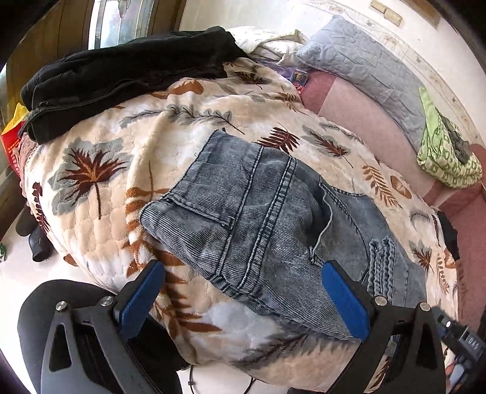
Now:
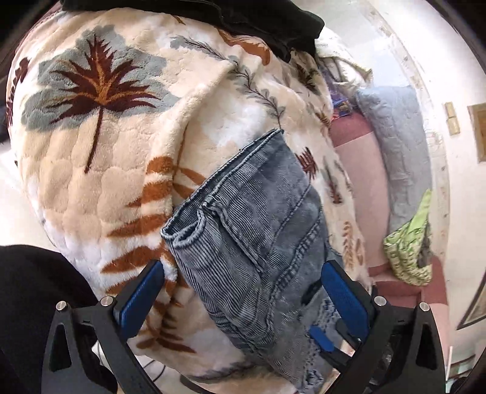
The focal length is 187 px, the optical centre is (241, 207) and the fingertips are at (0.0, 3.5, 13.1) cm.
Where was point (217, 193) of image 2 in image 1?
[172, 189]
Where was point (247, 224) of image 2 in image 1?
[203, 198]
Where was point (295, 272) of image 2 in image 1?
[275, 217]
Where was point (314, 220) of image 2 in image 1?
[281, 169]
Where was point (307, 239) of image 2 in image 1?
[281, 188]
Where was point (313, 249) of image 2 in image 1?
[293, 192]
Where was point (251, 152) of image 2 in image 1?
[197, 155]
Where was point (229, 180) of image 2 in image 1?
[183, 179]
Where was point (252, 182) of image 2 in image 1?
[201, 172]
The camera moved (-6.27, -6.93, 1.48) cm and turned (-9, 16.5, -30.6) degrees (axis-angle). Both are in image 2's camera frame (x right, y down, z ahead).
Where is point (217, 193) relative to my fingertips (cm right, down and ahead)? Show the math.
In image 1: (172, 189)
Lens distortion: small
Corrected for the turn = (172, 189) rotated by (9, -16.5, 30.6) degrees = (132, 98)
Shift in y = 98 - 193 = -95 px
Pixels from centre = 98 - 207 = -109 px
Depth = (focal length * move down - pixels from centre * move ahead) / shift = (187 * (-6.93) - (-109) * 1.48) / (-95) = (-1295.91 - (-161.32)) / (-95) = -1134.59 / (-95) = 11.9 cm
Right of the camera = (x - centre x) * depth / focal length = (217 - 241) * 11.9 / 187 = -1.5 cm
Down from the camera = (y - centre y) * depth / focal length = (193 - 207) * 11.9 / 187 = -0.9 cm
Offset = (right, down, depth) - fingertips = (-1.5, -0.9, 11.9) - (0.0, 3.5, 13.1) = (-1.5, -4.4, -1.2) cm
Would the fingertips close on that exact spot? no
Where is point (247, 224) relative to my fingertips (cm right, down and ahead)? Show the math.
In image 1: (203, 198)
Lens distortion: small
Corrected for the turn = (203, 198) rotated by (9, -16.5, 30.6) degrees = (162, 131)
Shift in y = 131 - 224 = -93 px
Pixels from centre = 131 - 207 = -76 px
Depth = (focal length * move down - pixels from centre * move ahead) / shift = (187 * (-6.93) - (-76) * 1.48) / (-93) = (-1295.91 - (-112.48)) / (-93) = -1183.43 / (-93) = 12.7 cm
Right of the camera = (x - centre x) * depth / focal length = (247 - 241) * 12.7 / 187 = 0.4 cm
Down from the camera = (y - centre y) * depth / focal length = (224 - 207) * 12.7 / 187 = 1.2 cm
Offset = (right, down, depth) - fingertips = (0.4, 1.2, 12.7) - (0.0, 3.5, 13.1) = (0.4, -2.3, -0.4) cm
Would the fingertips close on that exact spot? no
